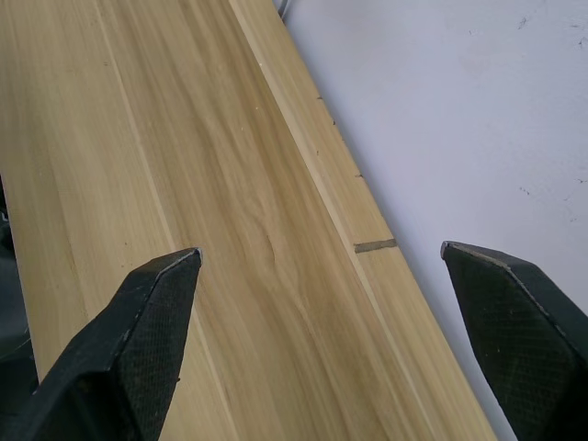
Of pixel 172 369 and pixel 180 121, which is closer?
pixel 172 369

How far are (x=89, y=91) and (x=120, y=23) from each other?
9.9 centimetres

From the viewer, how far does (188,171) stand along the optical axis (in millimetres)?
331

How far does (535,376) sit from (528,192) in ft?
0.921

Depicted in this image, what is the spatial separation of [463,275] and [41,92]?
0.378 metres

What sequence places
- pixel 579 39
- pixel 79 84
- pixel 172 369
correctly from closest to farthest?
pixel 172 369
pixel 579 39
pixel 79 84

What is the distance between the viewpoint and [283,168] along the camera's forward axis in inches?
14.12

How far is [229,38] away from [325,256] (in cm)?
27.6

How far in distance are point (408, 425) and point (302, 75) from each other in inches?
14.41

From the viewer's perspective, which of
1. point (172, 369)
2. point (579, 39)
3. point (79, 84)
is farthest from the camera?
point (79, 84)

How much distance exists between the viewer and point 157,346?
0.071 m

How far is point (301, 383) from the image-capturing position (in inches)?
10.98

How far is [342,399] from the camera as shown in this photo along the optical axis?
0.927 ft

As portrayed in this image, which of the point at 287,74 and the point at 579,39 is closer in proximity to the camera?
the point at 579,39

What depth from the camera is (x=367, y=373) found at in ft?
0.974

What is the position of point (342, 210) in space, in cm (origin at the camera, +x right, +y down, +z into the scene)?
(4.9, -0.6, 35.7)

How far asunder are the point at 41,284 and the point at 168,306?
0.787 feet

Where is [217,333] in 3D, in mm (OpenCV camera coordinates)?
(-59, 91, 277)

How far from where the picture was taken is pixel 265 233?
0.324 metres

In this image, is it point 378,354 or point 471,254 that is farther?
point 378,354

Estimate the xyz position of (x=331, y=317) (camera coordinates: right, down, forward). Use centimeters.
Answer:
(3.3, 8.6, 30.8)

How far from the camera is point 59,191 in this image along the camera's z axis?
11.37 inches

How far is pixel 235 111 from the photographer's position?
1.221 feet
